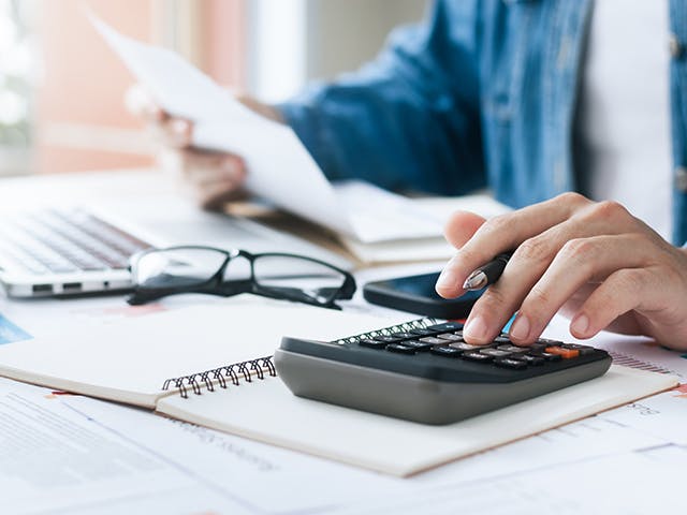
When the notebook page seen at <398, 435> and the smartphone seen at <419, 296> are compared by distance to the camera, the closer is the notebook page.
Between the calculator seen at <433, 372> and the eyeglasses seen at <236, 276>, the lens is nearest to the calculator.
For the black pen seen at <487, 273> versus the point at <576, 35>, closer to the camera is the black pen seen at <487, 273>.
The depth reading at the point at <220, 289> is 855 mm.
